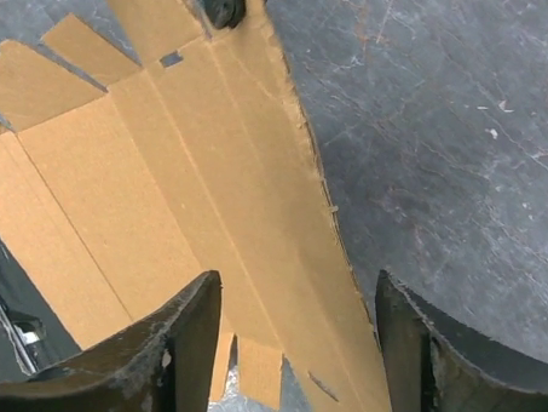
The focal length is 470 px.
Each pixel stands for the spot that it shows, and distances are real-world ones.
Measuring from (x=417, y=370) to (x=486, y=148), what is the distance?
0.33 m

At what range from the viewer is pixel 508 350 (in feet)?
0.27

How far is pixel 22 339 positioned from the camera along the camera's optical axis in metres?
0.38

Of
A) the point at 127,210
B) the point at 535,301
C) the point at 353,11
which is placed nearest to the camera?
the point at 127,210

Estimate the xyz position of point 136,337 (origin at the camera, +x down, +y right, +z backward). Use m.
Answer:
(0.026, -0.027, -0.095)

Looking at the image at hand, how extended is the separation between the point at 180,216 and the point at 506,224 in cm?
26.0

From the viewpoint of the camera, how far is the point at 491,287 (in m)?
0.37

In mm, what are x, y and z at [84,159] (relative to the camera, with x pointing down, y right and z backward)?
(-27, -109, -280)

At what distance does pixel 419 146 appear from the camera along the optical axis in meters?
0.38

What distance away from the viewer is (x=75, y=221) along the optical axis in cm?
29.0

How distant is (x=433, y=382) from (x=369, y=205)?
0.988ft

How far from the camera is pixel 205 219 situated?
10.14 inches

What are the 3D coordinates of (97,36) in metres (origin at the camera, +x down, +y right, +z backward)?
(-0.075, -0.079, -0.219)

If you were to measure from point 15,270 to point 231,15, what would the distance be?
13.70 inches

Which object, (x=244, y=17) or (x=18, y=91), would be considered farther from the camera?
(x=18, y=91)

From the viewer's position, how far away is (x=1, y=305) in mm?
382

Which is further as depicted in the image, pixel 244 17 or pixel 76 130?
pixel 76 130

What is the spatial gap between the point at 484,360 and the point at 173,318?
2.55 inches

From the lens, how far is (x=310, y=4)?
0.40 metres

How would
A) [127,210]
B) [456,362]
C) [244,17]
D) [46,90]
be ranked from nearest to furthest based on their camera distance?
[456,362] < [244,17] < [46,90] < [127,210]

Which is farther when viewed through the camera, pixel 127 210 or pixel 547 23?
pixel 547 23

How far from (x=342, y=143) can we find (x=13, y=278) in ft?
0.93

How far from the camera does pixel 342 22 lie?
396 millimetres
